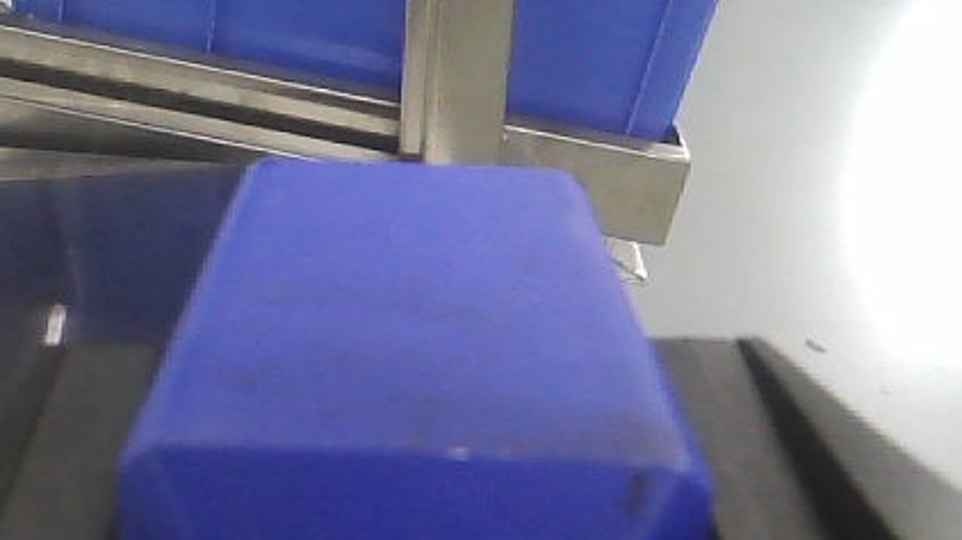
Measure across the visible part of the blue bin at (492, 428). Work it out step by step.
Real span ≈ 3.8 cm
Edge pixels: (135, 428), (685, 428)
Span in the image = 685 − 135 = 550 px
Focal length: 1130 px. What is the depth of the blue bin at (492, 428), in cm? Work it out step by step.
Distance = focal length × real span ÷ span in the image = 1130 × 3.8 ÷ 550 = 7.8 cm
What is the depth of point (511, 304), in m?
0.095
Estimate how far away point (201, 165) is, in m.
0.706
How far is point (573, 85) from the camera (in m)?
0.766
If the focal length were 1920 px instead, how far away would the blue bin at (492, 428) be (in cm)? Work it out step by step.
Distance = focal length × real span ÷ span in the image = 1920 × 3.8 ÷ 550 = 13.3 cm
